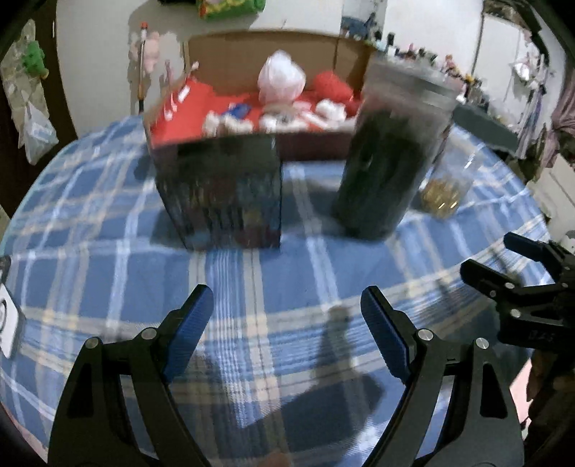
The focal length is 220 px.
[request] Let me know the depth of pixel <325, 138>.
[reply] 19.6 centimetres
[request] What distance separates pixel <260, 266> from the camera?
[reply] 14.4 centimetres
[request] Estimate the camera's range to pixel <420, 214>.
[reply] 18.5 centimetres
[request] Could you estimate how far pixel <256, 224> is from the camera?
[reply] 13.3 centimetres
[request] distance camera pixel <337, 230>
[reply] 16.7 centimetres
[request] Quick check: how far is pixel <117, 336> from pixel <260, 266>?
[reply] 11.1 centimetres
[request] How far from the camera would you say pixel <151, 186> is?
[reply] 19.0 centimetres
[request] Pixel <117, 336> is how far from the camera?
[reply] 10.0 centimetres
